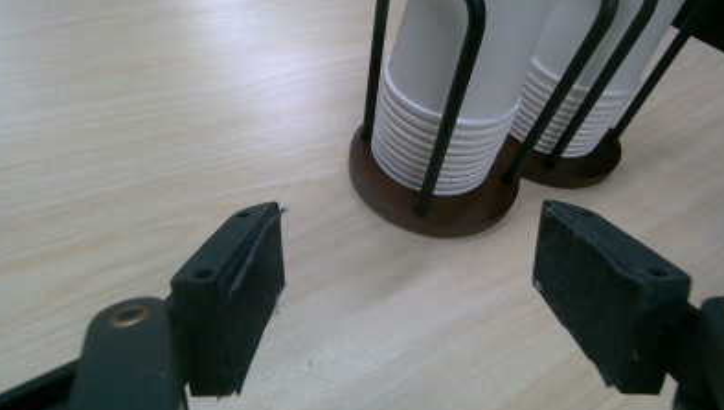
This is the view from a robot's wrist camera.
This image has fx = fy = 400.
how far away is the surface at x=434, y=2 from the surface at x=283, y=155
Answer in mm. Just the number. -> 129
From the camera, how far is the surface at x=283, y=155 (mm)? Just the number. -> 252
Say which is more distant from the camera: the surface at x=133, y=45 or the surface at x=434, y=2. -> surface at x=133, y=45
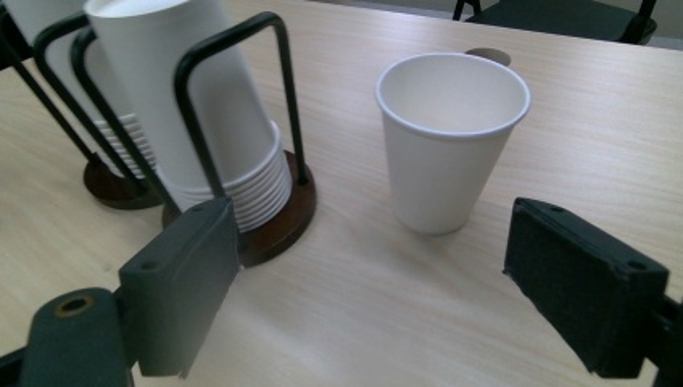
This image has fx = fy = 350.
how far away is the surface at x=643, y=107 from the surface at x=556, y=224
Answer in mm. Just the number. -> 309
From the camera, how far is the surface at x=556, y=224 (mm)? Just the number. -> 80
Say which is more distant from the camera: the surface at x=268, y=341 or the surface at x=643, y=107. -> surface at x=643, y=107
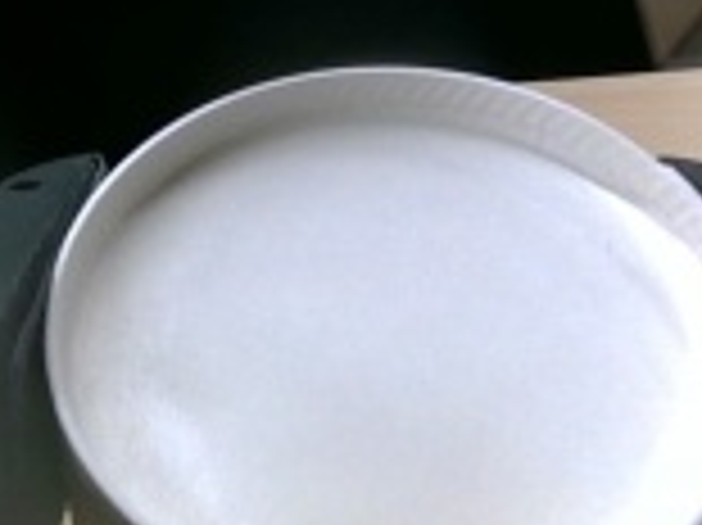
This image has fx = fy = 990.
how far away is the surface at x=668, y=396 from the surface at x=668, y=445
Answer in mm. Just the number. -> 5
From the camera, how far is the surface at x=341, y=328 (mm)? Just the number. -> 84
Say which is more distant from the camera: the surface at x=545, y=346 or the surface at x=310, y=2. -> surface at x=310, y=2
